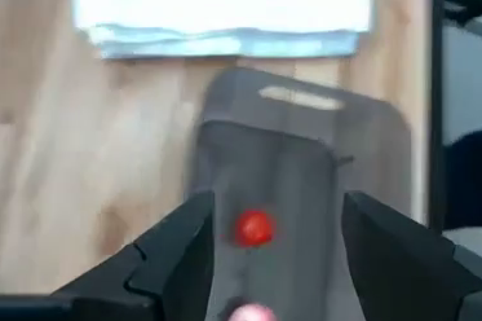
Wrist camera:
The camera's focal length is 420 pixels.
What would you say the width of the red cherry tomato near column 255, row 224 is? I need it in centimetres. about 2.5 cm
